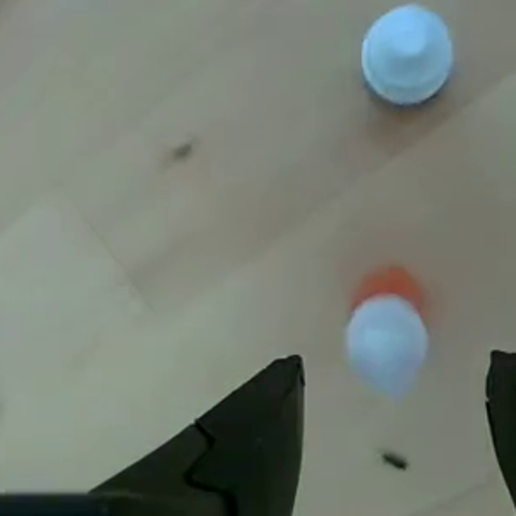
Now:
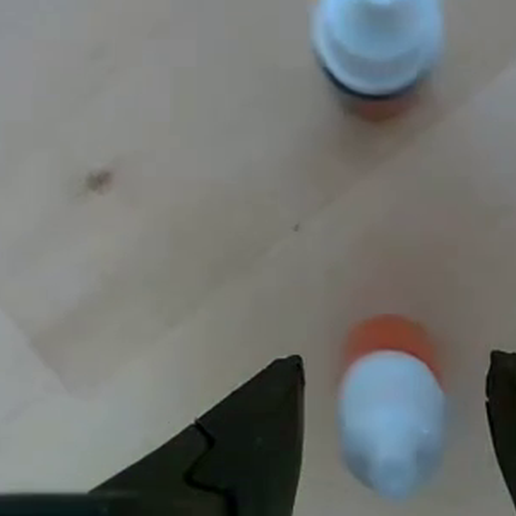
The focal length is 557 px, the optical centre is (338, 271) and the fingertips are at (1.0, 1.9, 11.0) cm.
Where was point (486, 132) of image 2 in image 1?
[486, 129]
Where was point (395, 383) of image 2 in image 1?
[395, 313]
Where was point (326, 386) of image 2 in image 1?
[343, 319]
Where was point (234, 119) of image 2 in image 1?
[290, 111]
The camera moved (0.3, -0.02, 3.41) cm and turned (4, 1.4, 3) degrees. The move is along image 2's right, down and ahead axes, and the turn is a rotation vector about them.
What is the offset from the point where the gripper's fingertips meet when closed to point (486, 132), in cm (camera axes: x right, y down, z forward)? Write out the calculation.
Same point in image 1: (486, 129)
Lens distortion: small
Corrected for the turn = (486, 129) rotated by (-4, -1.4, -3) degrees = (463, 163)
Shift in y = 163 − 132 = 31 px
Pixels from centre = 163 − 271 = -108 px
Depth = (focal length × move down − pixels from centre × move ahead) ÷ shift = (557 × (-0.02) − (-108) × 3.41) ÷ 31 = (-11.14 − (-368.28)) ÷ 31 = 357.14 ÷ 31 = 11.5 cm
Right of the camera = (x − centre x) × depth ÷ focal length = (486 − 338) × 11.5 ÷ 557 = 3.1 cm
Down from the camera = (y − centre y) × depth ÷ focal length = (132 − 271) × 11.5 ÷ 557 = -2.9 cm
From the fingertips = (right, down, depth) − fingertips = (3.1, -2.9, 11.5) − (1.0, 1.9, 11.0) = (2.1, -4.8, 0.5) cm
If I closed now, would that point be between the fingertips? no
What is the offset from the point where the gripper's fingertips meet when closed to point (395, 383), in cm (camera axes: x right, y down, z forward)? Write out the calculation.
Same point in image 1: (395, 313)
Lens distortion: small
Corrected for the turn = (395, 313) rotated by (-4, -1.4, -3) degrees = (385, 350)
Shift in y = 350 − 383 = -33 px
Pixels from centre = 350 − 271 = 79 px
Depth = (focal length × move down − pixels from centre × move ahead) ÷ shift = (557 × (-0.02) − 79 × 3.41) ÷ (-33) = (-11.14 − 269.39) ÷ (-33) = -280.53 ÷ (-33) = 8.5 cm
Right of the camera = (x − centre x) × depth ÷ focal length = (395 − 338) × 8.5 ÷ 557 = 0.9 cm
Down from the camera = (y − centre y) × depth ÷ focal length = (383 − 271) × 8.5 ÷ 557 = 1.7 cm
From the fingertips = (right, down, depth) − fingertips = (0.9, 1.7, 8.5) − (1.0, 1.9, 11.0) = (-0.1, -0.2, -2.5) cm
If I closed now, would that point be between the fingertips? maybe
